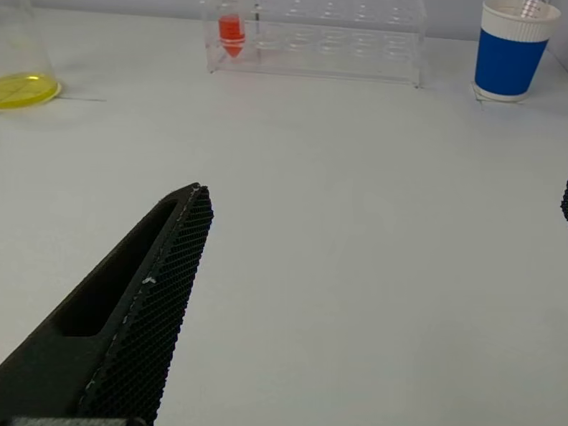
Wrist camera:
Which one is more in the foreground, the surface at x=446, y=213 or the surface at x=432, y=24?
the surface at x=446, y=213
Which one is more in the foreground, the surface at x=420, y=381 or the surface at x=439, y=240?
the surface at x=420, y=381
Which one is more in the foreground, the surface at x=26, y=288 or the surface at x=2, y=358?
the surface at x=2, y=358
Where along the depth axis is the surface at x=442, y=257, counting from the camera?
approx. 29.8 cm
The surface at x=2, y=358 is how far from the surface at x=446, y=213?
approx. 28.1 cm
